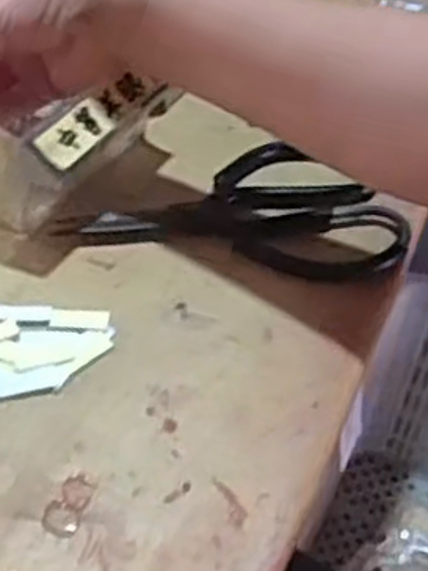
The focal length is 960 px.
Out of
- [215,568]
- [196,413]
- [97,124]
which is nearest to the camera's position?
[215,568]

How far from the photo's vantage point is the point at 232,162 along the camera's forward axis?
55.4cm

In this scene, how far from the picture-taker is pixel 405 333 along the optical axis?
3.883 feet

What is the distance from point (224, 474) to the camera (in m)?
0.420

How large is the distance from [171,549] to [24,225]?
0.642ft

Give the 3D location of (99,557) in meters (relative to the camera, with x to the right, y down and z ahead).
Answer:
(-0.044, 0.103, 0.389)

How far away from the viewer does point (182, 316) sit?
0.479 meters

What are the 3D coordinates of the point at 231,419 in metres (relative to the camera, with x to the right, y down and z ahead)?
(0.007, 0.058, 0.439)

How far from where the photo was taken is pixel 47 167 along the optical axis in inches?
18.09

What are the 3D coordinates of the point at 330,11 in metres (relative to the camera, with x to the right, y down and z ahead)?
(0.052, -0.121, 0.417)

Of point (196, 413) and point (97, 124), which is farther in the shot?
point (97, 124)

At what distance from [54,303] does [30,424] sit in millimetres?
69

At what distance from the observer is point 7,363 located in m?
0.444

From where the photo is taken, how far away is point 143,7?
0.453 meters

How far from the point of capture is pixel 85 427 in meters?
0.429

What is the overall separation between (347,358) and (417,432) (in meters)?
0.840

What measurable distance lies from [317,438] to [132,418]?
81mm

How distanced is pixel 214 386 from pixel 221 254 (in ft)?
0.289

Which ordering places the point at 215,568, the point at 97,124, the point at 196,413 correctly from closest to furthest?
the point at 215,568 → the point at 196,413 → the point at 97,124

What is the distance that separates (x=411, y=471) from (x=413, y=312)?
253 mm

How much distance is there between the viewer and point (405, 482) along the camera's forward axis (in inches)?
50.99

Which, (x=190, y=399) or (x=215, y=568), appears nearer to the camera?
(x=215, y=568)

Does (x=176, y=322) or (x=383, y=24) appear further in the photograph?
(x=176, y=322)
